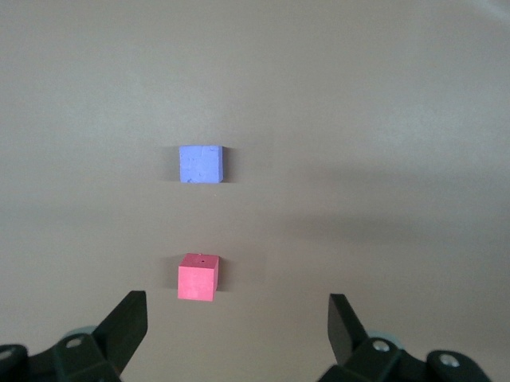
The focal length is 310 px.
the pinkish-red block lateral offset from the gripper axis: Left by 9cm
fingers to the pinkish-red block forward along the tool axis: 34cm
